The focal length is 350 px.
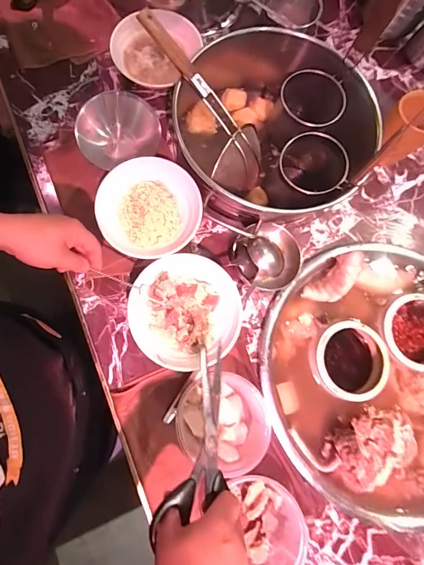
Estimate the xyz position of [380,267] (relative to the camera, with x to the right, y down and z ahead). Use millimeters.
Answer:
(299, -40, 720)

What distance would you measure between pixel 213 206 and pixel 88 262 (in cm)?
26.7

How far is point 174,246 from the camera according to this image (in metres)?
0.571

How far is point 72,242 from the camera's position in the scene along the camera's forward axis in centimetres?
42.6

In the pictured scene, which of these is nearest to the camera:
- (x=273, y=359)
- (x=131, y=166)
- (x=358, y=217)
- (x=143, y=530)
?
(x=131, y=166)

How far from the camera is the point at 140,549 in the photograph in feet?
4.393

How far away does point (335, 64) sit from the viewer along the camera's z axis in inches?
25.64

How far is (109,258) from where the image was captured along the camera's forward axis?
1.979ft

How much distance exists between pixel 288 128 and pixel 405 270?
0.344 metres

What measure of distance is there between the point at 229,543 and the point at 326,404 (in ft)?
1.104

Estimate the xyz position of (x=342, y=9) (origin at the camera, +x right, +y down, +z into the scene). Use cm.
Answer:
(29.6, -64.2, 79.8)

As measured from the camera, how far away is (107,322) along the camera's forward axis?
1.964 feet

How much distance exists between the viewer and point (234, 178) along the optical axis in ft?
2.192

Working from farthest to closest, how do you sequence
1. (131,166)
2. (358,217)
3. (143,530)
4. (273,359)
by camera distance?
(143,530), (358,217), (273,359), (131,166)

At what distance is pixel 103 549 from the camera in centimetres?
131.2

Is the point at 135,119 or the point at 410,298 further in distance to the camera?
the point at 410,298

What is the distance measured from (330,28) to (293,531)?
0.957m

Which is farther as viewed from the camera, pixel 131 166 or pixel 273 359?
pixel 273 359

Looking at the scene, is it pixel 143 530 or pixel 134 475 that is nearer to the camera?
pixel 134 475

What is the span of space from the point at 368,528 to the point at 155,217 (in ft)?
1.918

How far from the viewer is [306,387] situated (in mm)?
663

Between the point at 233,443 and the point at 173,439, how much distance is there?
9.5 centimetres

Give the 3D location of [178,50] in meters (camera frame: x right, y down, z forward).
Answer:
(-0.059, -0.396, 0.541)
